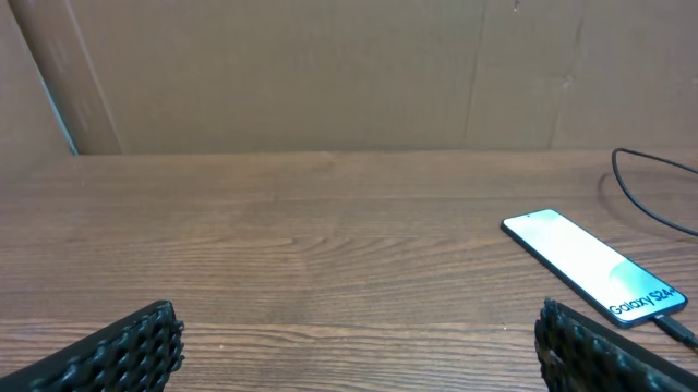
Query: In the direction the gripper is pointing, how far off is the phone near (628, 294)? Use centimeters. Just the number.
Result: 16.9
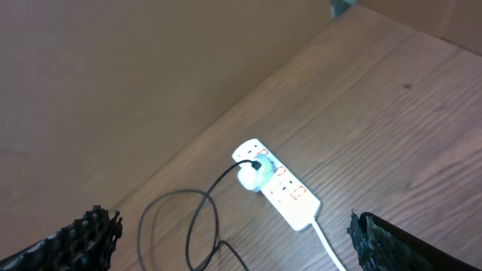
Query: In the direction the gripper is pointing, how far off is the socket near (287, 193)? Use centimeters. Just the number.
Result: 29.1
